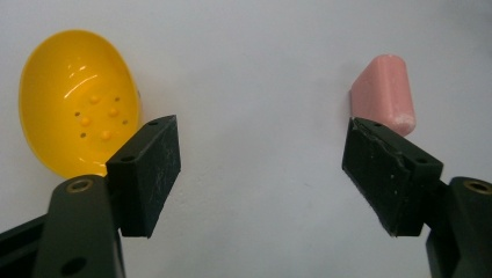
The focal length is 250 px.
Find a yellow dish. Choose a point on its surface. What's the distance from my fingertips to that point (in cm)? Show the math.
Where the fingertips would meet: pixel (257, 128), depth ≈ 10.8 cm
Yellow dish: pixel (78, 101), depth ≈ 20.3 cm
Ahead = object depth − fingertip depth = 20.3 − 10.8 = 9.5 cm
Right of the fingertips ≈ -14.1 cm
Down from the fingertips ≈ -2.6 cm
Straight-line distance = √(ahead² + right² + down²) = √(9.5² + (-14.1)² + (-2.6)²) = 17.2 cm
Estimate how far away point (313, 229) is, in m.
0.20
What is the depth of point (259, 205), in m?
0.21
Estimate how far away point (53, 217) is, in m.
0.06
